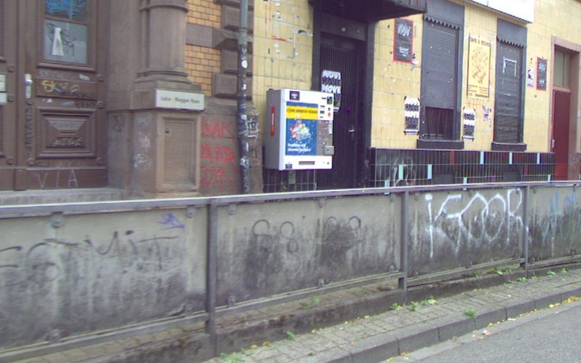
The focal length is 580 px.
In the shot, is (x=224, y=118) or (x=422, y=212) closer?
(x=422, y=212)

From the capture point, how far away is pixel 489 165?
11.9 meters

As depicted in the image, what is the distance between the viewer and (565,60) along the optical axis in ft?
50.6

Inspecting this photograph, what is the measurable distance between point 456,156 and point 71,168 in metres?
7.16

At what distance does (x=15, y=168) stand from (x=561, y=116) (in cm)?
1319

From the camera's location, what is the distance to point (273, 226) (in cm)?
429

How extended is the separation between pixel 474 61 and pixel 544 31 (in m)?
3.27

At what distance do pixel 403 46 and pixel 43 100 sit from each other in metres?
5.95

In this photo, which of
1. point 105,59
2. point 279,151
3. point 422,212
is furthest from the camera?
point 279,151

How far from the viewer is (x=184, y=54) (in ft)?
21.1

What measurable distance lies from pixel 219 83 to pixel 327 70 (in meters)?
2.21

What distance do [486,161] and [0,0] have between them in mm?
9189

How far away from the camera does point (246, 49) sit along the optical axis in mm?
7484

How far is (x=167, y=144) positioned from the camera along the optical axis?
6302 mm

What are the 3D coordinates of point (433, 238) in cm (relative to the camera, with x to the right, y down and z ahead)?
(136, 52, 553)

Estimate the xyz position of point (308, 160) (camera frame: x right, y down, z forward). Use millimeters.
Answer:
(235, -278, 7698)

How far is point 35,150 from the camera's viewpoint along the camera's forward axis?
20.8ft

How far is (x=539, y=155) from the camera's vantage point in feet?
44.0

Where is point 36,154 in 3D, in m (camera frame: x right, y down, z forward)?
(-2.77, -0.28, 6.34)

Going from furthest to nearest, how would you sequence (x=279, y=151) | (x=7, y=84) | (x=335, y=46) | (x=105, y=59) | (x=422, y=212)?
(x=335, y=46) > (x=279, y=151) > (x=105, y=59) > (x=7, y=84) > (x=422, y=212)

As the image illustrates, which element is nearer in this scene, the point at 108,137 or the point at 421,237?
the point at 421,237

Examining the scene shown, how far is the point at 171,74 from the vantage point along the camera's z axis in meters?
6.30
